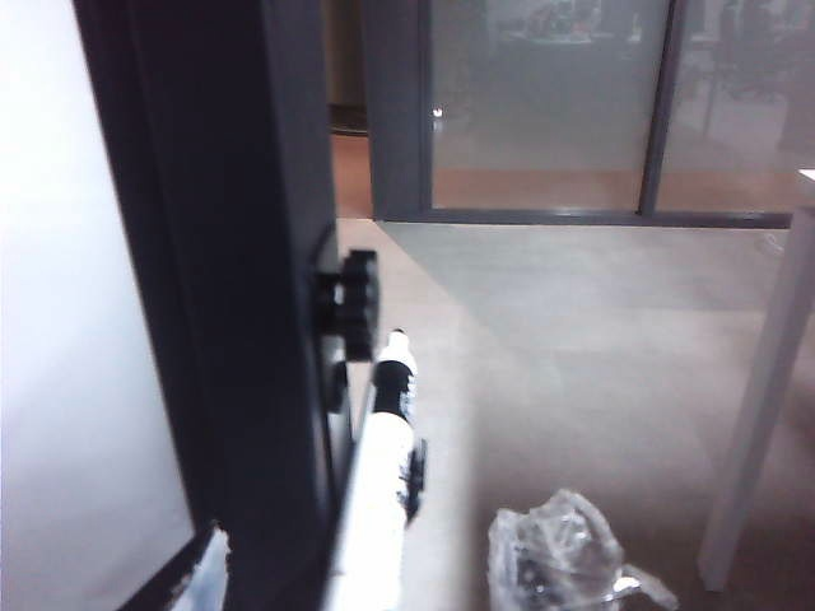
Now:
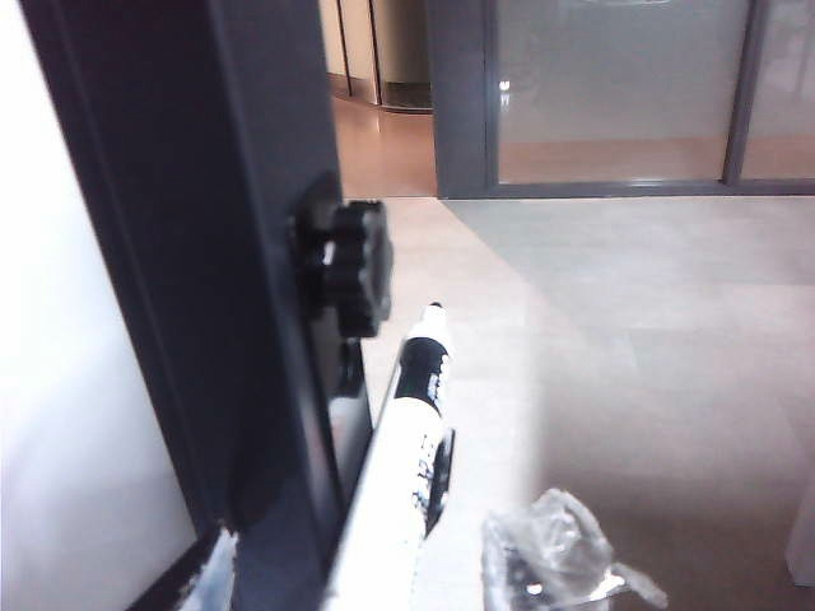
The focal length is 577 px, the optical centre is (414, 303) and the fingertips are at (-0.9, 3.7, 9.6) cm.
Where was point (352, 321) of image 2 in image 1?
[353, 348]
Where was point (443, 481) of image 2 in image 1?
[418, 483]
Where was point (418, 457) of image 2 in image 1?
[398, 463]
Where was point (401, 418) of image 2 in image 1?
[380, 430]
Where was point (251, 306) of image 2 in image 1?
[280, 334]
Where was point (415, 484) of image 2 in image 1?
[398, 485]
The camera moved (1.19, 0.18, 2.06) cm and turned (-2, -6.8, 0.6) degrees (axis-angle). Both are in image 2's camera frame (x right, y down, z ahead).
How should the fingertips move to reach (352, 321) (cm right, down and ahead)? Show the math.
Match in image 1: (353, 348)
Lens distortion: small
With the camera's turn undone = (353, 348) rotated by (2, 6.8, -0.6) degrees = (422, 328)
Shift in x = 422 − 352 = 70 px
Pixels from centre = 422 − 414 = 8 px
Depth = (focal length × move right − pixels from centre × move ahead) / shift = (577 × 1.19 − 8 × 2.06) / 70 = (686.63 − 16.48) / 70 = 670.15 / 70 = 9.6 cm
Right of the camera = (x − centre x) × depth / focal length = (352 − 414) × 9.6 / 577 = -1.0 cm
Down from the camera = (y − centre y) × depth / focal length = (321 − 303) × 9.6 / 577 = 0.3 cm
From the fingertips = (right, down, depth) − fingertips = (-1.0, 0.3, 9.6) − (-0.9, 3.7, 9.6) = (-0.1, -3.4, 0.0) cm
Would closing now pinch that exact spot? no
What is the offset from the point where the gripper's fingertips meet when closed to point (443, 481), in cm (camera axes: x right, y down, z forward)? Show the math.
Match in image 1: (418, 483)
Lens distortion: small
With the camera's turn undone = (418, 483) rotated by (2, 6.8, -0.6) degrees = (488, 462)
Shift in x = 488 − 443 = 45 px
Pixels from centre = 488 − 414 = 74 px
Depth = (focal length × move right − pixels from centre × move ahead) / shift = (577 × 1.19 − 74 × 2.06) / 45 = (686.63 − 152.44) / 45 = 534.19 / 45 = 11.9 cm
Right of the camera = (x − centre x) × depth / focal length = (443 − 414) × 11.9 / 577 = 0.6 cm
Down from the camera = (y − centre y) × depth / focal length = (481 − 303) × 11.9 / 577 = 3.7 cm
From the fingertips = (right, down, depth) − fingertips = (0.6, 3.7, 11.9) − (-0.9, 3.7, 9.6) = (1.5, 0.0, 2.3) cm
Would closing now pinch that exact spot? no
